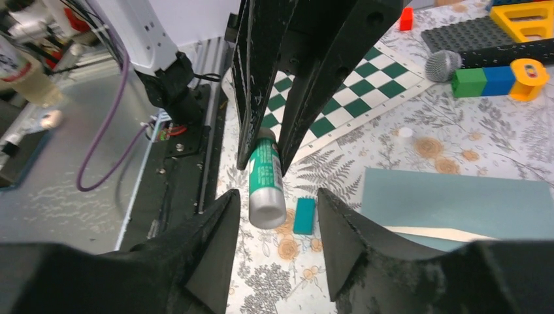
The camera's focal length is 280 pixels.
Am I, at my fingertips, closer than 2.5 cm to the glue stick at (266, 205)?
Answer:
Yep
